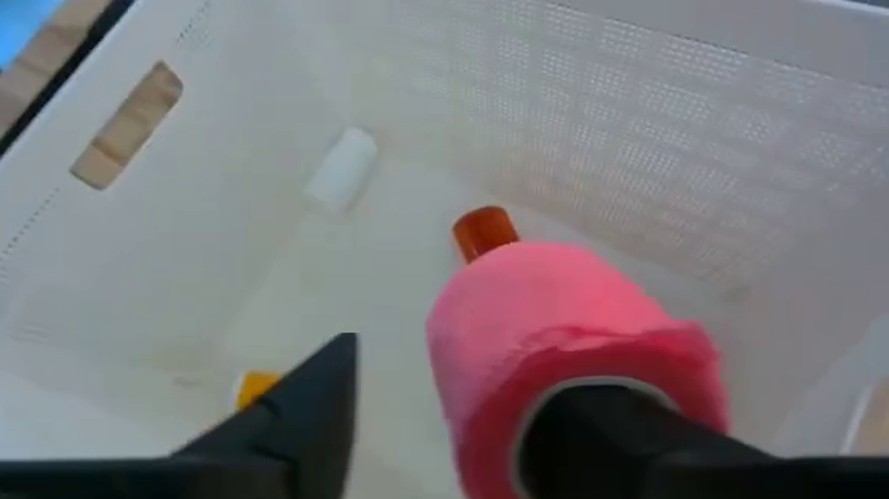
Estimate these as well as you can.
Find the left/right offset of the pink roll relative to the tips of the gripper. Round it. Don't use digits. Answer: two centimetres right
